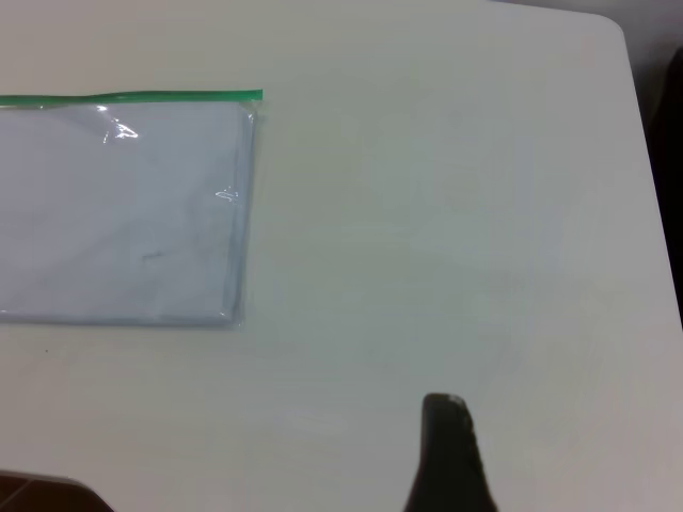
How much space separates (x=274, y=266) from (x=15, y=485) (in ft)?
0.790

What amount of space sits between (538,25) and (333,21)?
0.736 ft

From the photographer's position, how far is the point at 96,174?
0.569m

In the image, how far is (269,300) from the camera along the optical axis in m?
0.519

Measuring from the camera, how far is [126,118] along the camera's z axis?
604mm

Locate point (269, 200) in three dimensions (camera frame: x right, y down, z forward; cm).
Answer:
(-5.8, -5.4, 57.0)

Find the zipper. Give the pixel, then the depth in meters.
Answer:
(128, 98), 0.617 meters

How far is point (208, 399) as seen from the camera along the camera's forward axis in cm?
47.5

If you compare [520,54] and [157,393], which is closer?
[157,393]

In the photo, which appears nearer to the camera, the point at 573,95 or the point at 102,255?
the point at 102,255

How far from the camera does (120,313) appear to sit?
50.5 cm

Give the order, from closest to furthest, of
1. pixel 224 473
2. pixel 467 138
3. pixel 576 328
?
pixel 224 473 → pixel 576 328 → pixel 467 138

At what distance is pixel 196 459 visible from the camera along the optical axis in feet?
1.485

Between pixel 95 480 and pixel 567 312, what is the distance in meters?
0.377

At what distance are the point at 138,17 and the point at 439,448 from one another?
680 millimetres

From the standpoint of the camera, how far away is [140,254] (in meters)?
0.532

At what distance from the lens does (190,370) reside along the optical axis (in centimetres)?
48.5

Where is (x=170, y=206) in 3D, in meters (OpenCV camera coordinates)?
(-0.142, -0.047, 0.557)
